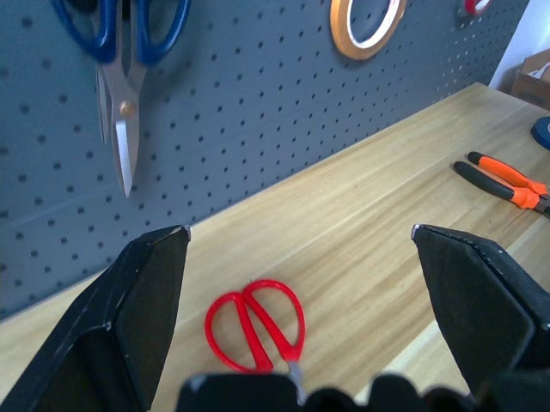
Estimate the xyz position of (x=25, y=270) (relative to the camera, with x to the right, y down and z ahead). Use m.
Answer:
(-0.218, 0.054, 0.293)

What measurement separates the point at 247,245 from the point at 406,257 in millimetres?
168

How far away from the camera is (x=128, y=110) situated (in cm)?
22.4

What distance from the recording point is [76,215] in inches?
11.39

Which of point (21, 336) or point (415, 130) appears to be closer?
point (21, 336)

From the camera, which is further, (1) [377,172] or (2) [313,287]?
(1) [377,172]

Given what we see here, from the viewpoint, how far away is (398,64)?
0.45 m

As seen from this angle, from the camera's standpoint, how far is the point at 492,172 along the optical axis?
0.46m

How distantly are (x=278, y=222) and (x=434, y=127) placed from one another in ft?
1.05

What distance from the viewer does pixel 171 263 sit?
0.294 ft

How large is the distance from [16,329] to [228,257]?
19.9 cm

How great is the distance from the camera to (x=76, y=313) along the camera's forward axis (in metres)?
0.06

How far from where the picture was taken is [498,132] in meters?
0.53

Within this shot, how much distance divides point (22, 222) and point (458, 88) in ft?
2.22

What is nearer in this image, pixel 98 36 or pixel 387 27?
pixel 98 36

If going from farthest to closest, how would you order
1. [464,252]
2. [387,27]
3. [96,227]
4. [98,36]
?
[387,27], [96,227], [98,36], [464,252]

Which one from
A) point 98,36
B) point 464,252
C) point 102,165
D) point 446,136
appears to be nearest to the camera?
point 464,252

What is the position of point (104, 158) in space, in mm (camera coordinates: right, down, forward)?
(-139, -41, 273)

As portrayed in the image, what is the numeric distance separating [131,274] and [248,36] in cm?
27.1

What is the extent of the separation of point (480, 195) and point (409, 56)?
207 mm

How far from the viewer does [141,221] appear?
33.9cm

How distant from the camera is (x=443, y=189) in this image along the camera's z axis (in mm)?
435

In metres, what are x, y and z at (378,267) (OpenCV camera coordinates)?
(0.107, 0.060, 0.350)
